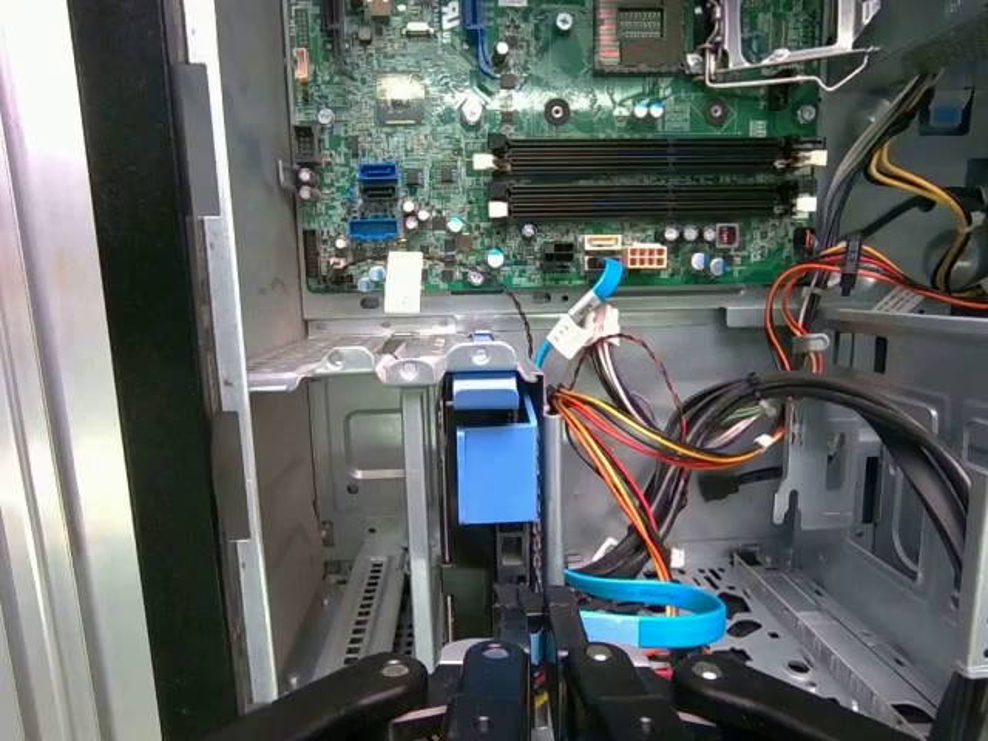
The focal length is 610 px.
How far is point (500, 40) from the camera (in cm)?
27.3
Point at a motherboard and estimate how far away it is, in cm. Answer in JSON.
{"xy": [519, 142], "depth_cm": 27.5}
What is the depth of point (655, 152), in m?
0.281
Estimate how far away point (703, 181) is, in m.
0.286
